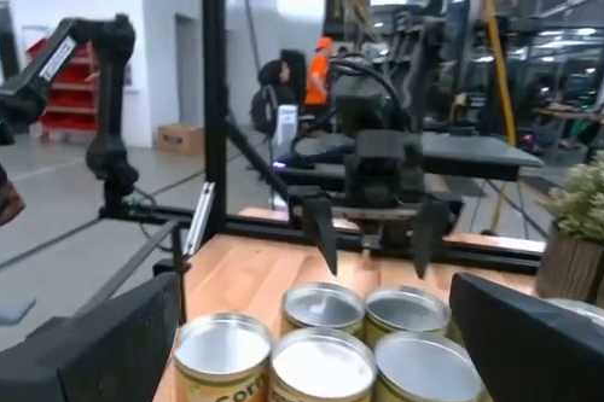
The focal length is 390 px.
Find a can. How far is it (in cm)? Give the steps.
Pixel: (324, 373)
Opposite edges: (269, 381), (375, 381)
Size in pixels = 375 − 269 = 106 px
Actual size ≈ 6.6 cm
Distance from the camera = focal length × actual size / size in pixels = 390 × 6.6 / 106 = 24.3 cm
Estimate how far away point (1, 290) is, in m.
2.118
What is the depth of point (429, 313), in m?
0.315
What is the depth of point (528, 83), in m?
4.410
